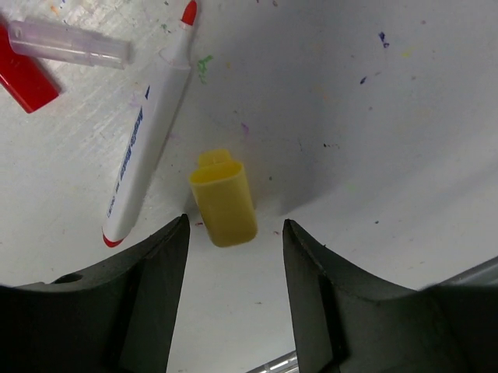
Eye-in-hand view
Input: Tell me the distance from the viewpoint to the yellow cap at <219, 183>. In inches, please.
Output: ~4.8 inches.
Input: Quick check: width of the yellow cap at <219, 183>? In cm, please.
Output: ~2.2 centimeters.
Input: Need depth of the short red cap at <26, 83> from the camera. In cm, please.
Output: ~10.3 centimeters.
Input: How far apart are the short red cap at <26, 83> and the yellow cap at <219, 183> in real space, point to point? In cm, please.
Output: ~7.5 centimeters.
